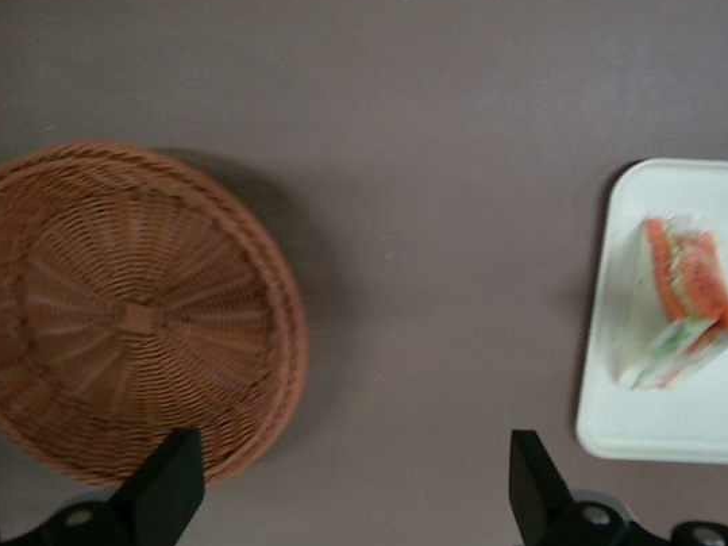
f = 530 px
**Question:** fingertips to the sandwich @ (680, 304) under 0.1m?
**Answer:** no

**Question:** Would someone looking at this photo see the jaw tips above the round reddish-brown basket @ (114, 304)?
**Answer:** No.

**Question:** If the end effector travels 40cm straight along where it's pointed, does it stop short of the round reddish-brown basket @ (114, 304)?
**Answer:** no

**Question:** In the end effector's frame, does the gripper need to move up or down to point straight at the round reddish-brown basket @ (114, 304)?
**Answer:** Down.

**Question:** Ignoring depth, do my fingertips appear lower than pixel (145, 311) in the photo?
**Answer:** Yes.

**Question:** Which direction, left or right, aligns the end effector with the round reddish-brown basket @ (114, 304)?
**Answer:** Left.

